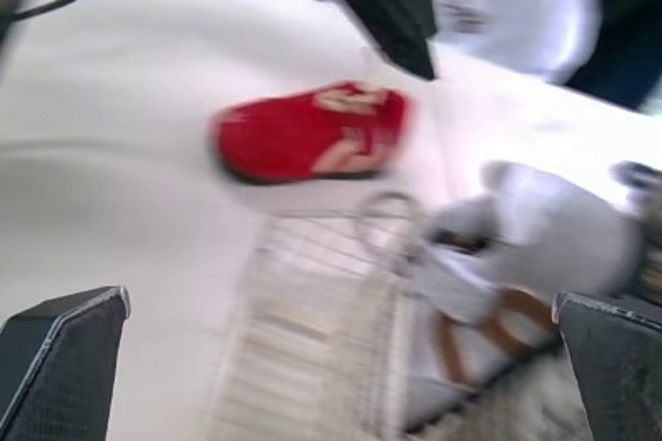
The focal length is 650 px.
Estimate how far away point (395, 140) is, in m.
0.484
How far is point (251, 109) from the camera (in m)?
0.449
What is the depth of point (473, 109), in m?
0.614
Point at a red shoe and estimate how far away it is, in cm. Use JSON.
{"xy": [336, 132], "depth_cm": 45.5}
